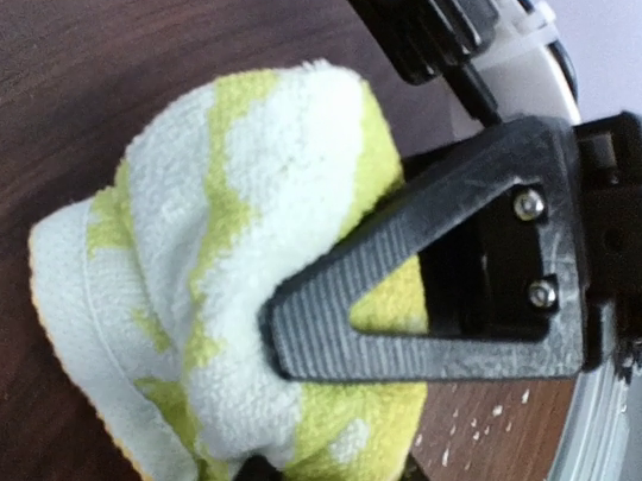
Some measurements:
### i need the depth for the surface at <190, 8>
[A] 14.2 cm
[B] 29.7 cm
A

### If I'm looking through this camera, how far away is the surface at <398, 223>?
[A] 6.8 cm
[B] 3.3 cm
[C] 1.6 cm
A

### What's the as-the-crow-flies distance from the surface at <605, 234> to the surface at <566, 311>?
2.0 cm

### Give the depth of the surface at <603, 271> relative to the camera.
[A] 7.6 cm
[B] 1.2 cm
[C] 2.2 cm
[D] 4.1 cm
A

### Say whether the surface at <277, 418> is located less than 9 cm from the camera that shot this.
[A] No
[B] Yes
B

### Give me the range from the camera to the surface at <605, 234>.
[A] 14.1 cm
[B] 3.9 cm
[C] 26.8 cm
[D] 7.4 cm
D

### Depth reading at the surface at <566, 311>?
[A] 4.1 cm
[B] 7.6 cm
B

